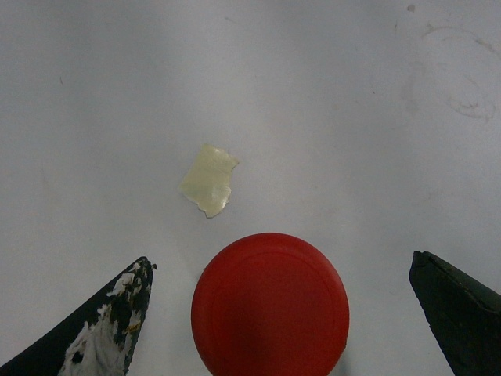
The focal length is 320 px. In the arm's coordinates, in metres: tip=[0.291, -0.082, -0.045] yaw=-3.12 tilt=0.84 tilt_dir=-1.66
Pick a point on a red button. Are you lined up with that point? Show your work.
Red button: at (270, 306)
Spot straight below the gripper: (284, 269)
Error right in the image ~ -0.008 m
Error up in the image ~ -0.010 m
Image right, in the arm's axes = (cos(yaw), sin(yaw)) = (cos(-3.12), sin(-3.12)) = (-1.000, -0.022)
Image up, in the arm's axes = (-sin(yaw), cos(yaw)) = (0.022, -1.000)
Move = error right * image right + error up * image up = -0.008 * (-1.000, -0.022) + (-0.010) * (0.022, -1.000) = (0.008, 0.010) m
New position = tip + move = (0.291, -0.082) + (0.008, 0.010) = (0.299, -0.072) m
Distance to move = sqrt(0.008**2 + 0.010**2) = 0.013 m
Lined up (within 0.02 m)? 0.013 < 0.02, so yes
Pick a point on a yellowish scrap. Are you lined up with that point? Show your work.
Yellowish scrap: at (209, 180)
Spot straight below the gripper: (284, 269)
Error right in the image ~ -0.026 m
Error up in the image ~ 0.046 m
Image right, in the arm's axes = (cos(yaw), sin(yaw)) = (cos(-3.12), sin(-3.12)) = (-1.000, -0.022)
Image up, in the arm's axes = (-sin(yaw), cos(yaw)) = (0.022, -1.000)
Move = error right * image right + error up * image up = -0.026 * (-1.000, -0.022) + 0.046 * (0.022, -1.000) = (0.027, -0.045) m
New position = tip + move = (0.291, -0.082) + (0.027, -0.045) = (0.318, -0.127) m
Distance to move = sqrt(0.027**2 + (-0.045)**2) = 0.052 m
Lined up (within 0.02 m)? 0.052 >= 0.02, so no
